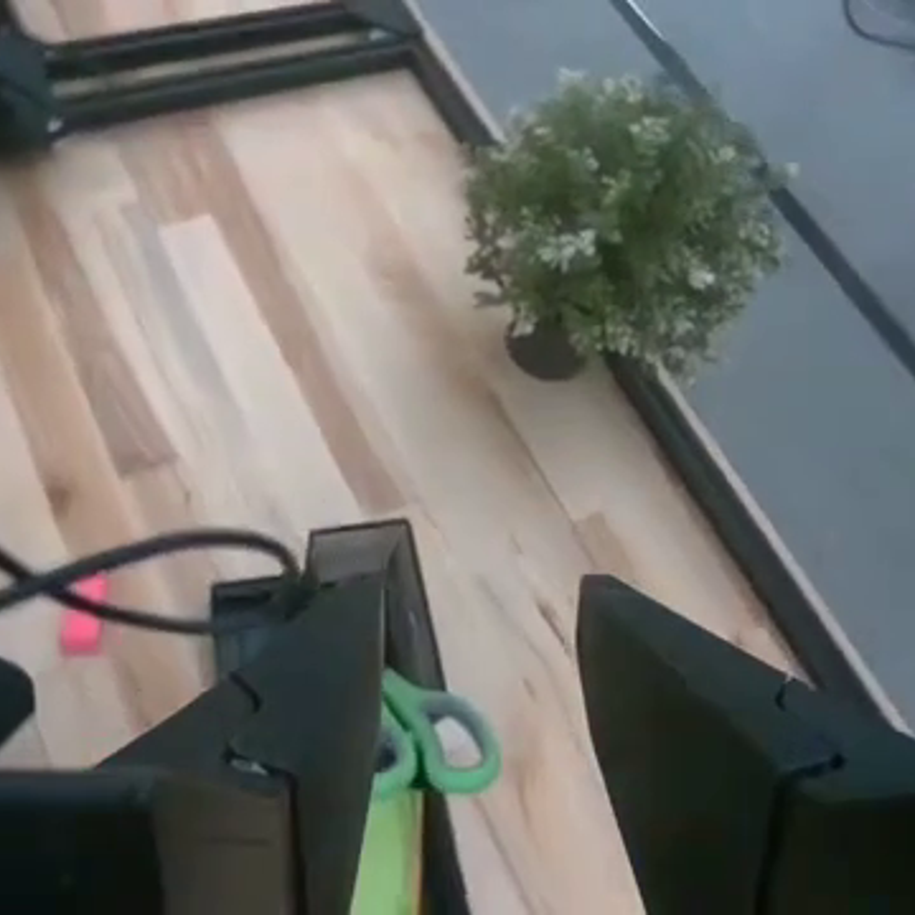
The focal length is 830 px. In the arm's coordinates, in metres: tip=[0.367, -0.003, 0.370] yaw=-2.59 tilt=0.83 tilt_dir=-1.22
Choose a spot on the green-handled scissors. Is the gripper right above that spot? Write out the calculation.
Green-handled scissors: pixel (415, 707)
Spot straight below the gripper: (278, 797)
Offset right in the image ≈ 0.052 m
Offset up in the image ≈ 0.031 m
Image right, in the arm's axes = (cos(yaw), sin(yaw)) = (cos(-2.59), sin(-2.59)) = (-0.852, -0.524)
Image up, in the arm's axes = (-sin(yaw), cos(yaw)) = (0.524, -0.852)
Move = offset right · image right + offset up · image up = 0.052 · (-0.852, -0.524) + 0.031 · (0.524, -0.852) = (-0.028, -0.054) m
Target = tip + move = (0.367, -0.003) + (-0.028, -0.054) = (0.339, -0.057) m
Length of the move = √((-0.028)² + (-0.054)²) = 0.061 m
Lined up (within 0.02 m)? 0.061 ≥ 0.02, so no
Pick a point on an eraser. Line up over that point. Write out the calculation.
Eraser: pixel (82, 626)
Spot straight below the gripper: (278, 797)
Offset right in the image ≈ -0.117 m
Offset up in the image ≈ 0.088 m
Image right, in the arm's axes = (cos(yaw), sin(yaw)) = (cos(-2.59), sin(-2.59)) = (-0.852, -0.524)
Image up, in the arm's axes = (-sin(yaw), cos(yaw)) = (0.524, -0.852)
Move = offset right · image right + offset up · image up = -0.117 · (-0.852, -0.524) + 0.088 · (0.524, -0.852) = (0.146, -0.014) m
Target = tip + move = (0.367, -0.003) + (0.146, -0.014) = (0.513, -0.017) m
Length of the move = √(0.146² + (-0.014)²) = 0.147 m
Lined up already (within 0.02 m)? 0.147 ≥ 0.02, so no
